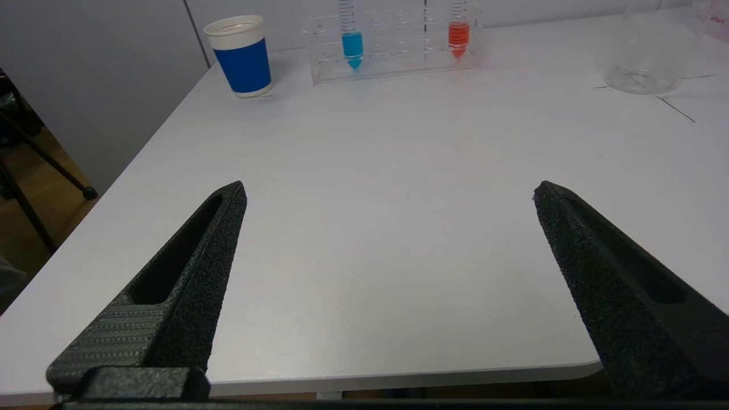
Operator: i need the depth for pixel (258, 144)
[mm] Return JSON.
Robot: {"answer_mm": 420}
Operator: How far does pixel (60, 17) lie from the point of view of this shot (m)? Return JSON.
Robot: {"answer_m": 0.658}
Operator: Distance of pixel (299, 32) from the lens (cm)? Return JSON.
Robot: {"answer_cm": 65.6}
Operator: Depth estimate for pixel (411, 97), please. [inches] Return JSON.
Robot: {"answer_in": 18.3}
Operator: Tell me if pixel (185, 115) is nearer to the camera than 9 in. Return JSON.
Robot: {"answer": false}
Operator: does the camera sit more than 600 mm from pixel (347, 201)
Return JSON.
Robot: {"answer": false}
